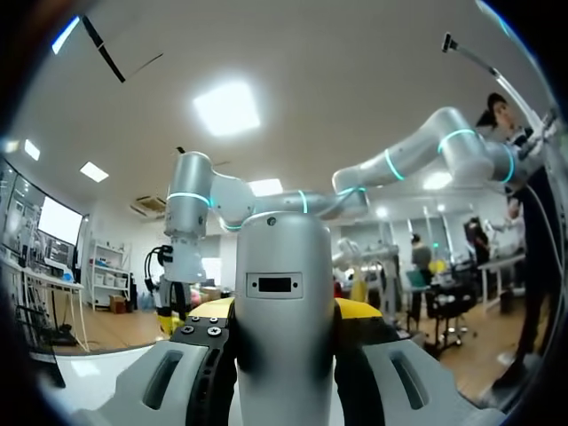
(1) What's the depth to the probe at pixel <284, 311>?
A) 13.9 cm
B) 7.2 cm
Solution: B
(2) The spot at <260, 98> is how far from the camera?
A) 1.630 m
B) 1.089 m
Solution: A
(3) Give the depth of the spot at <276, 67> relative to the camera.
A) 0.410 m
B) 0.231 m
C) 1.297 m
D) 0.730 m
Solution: C
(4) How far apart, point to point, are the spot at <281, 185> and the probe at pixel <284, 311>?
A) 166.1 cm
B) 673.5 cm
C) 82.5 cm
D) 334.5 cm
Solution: D
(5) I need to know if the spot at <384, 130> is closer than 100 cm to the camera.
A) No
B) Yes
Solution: A
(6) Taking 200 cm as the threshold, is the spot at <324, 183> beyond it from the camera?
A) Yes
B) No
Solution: A
